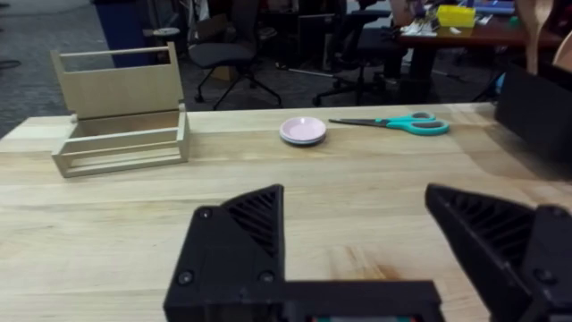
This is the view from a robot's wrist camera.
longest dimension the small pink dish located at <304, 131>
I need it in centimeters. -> 7.9
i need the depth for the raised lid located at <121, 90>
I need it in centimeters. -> 55.3
